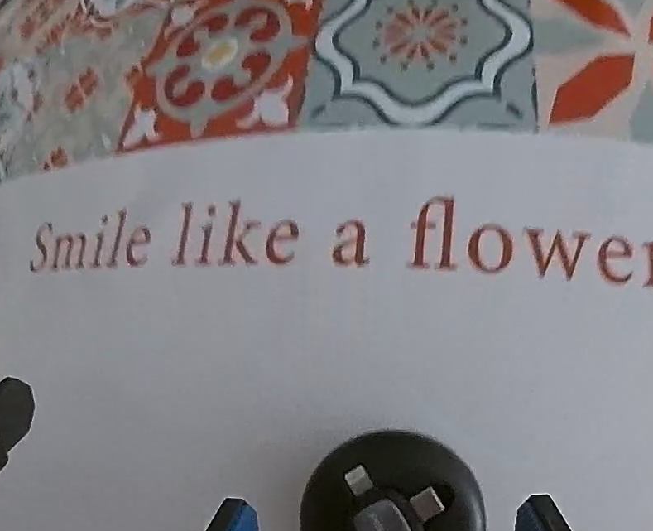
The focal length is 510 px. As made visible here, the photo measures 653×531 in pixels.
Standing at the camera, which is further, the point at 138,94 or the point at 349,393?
the point at 138,94

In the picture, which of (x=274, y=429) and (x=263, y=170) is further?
(x=263, y=170)

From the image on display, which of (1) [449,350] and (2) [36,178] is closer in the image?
(1) [449,350]

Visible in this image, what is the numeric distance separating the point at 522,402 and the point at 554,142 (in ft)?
0.308

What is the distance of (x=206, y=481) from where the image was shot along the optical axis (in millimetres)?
171

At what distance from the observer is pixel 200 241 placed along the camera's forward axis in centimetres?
19.9

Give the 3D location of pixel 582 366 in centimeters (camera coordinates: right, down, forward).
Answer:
(8.1, 3.0, 14.5)

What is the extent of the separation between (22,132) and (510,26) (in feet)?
0.890

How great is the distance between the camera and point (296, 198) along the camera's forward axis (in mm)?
191

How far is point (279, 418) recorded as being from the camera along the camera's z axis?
0.555ft

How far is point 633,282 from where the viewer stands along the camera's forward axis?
0.147m

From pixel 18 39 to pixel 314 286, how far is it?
13.11 inches

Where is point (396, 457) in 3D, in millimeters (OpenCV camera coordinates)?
(19, 52, 131)

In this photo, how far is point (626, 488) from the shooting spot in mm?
129

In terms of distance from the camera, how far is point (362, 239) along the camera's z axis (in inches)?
7.03

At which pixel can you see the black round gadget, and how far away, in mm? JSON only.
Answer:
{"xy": [392, 528], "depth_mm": 121}

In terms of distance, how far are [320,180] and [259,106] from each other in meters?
0.050

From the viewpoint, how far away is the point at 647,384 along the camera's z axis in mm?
136
